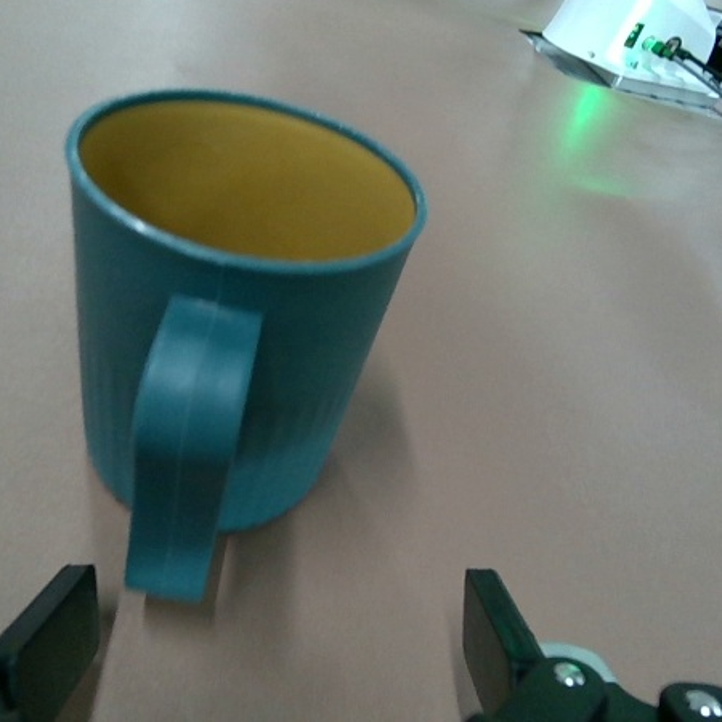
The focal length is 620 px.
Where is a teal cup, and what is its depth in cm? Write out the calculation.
Pixel: (247, 228)
Edge pixels: (239, 96), (268, 520)
Size in the image = √((268 − 239)² + (520 − 96)²) = 425 px
Actual size ≈ 11.7 cm
Depth = focal length × actual size / size in the image = 620 × 11.7 / 425 = 17.1 cm
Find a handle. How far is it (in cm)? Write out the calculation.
Pixel: (191, 400)
Edge pixels: (134, 439), (232, 459)
Size in the image = √((232 − 134)² + (459 − 439)²) = 100 px
Actual size ≈ 1.7 cm
Depth = focal length × actual size / size in the image = 620 × 1.7 / 100 = 10.5 cm
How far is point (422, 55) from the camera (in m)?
0.625
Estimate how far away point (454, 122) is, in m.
0.487
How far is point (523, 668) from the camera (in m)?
0.112
